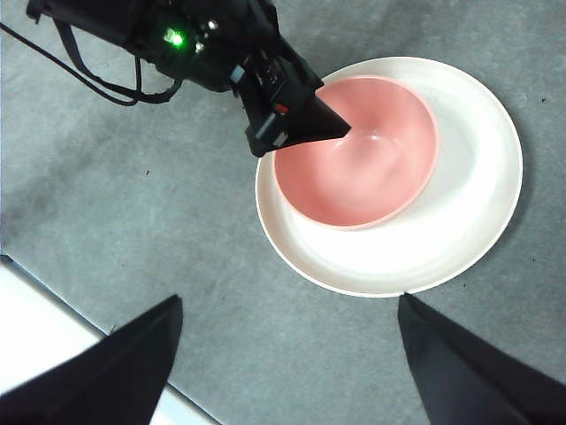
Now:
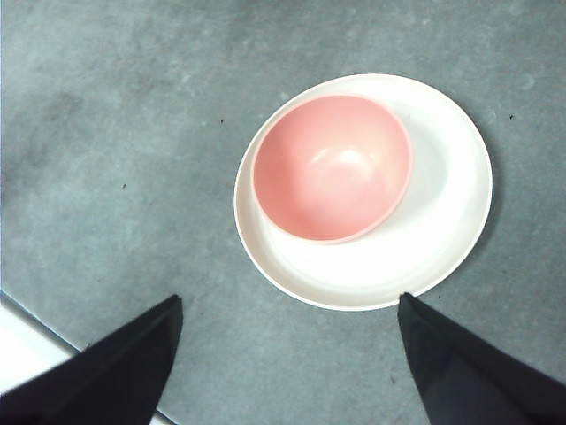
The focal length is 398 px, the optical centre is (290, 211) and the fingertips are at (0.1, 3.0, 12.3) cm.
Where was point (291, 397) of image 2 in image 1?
[312, 382]
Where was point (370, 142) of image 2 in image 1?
[395, 128]
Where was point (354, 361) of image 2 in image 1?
[375, 348]
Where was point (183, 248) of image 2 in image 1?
[205, 234]
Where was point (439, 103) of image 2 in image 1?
[468, 86]
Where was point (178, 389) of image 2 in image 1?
[200, 371]
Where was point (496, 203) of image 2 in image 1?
[526, 189]
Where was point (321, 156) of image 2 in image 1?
[344, 141]
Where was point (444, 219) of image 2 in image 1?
[471, 205]
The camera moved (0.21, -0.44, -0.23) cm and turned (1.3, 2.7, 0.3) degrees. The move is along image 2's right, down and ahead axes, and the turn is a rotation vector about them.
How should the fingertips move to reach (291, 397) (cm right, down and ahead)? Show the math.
Match in image 1: (312, 382)
Lens distortion: small
Corrected for the turn = (312, 382) rotated by (-1.3, -2.7, -0.3) degrees = (294, 392)
Parallax in y = 392 - 397 = -5 px, too small to triangulate
Estimated depth: about 29.7 cm
Right of the camera = (x - centre x) * depth / focal length = (291 - 290) * 29.7 / 398 = 0.1 cm
Down from the camera = (y - centre y) * depth / focal length = (397 - 211) * 29.7 / 398 = 13.9 cm
From the fingertips = (right, down, depth) - fingertips = (0.1, 13.9, 29.7) - (0.1, 3.0, 12.3) = (0.0, 10.9, 17.4) cm
Is that point where the fingertips would close? no
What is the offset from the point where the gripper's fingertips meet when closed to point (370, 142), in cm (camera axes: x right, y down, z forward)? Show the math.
Match in image 1: (395, 128)
Lens distortion: small
Corrected for the turn = (395, 128) rotated by (-1.3, -2.7, -0.3) degrees = (374, 138)
Parallax in x = 374 - 370 = 4 px, too small to triangulate
Estimated depth: about 33.2 cm
Right of the camera = (x - centre x) * depth / focal length = (370 - 290) * 33.2 / 398 = 6.7 cm
Down from the camera = (y - centre y) * depth / focal length = (142 - 211) * 33.2 / 398 = -5.8 cm
From the fingertips = (right, down, depth) - fingertips = (6.7, -5.8, 33.2) - (0.1, 3.0, 12.3) = (6.6, -8.8, 20.9) cm
Is that point where the fingertips would close? no
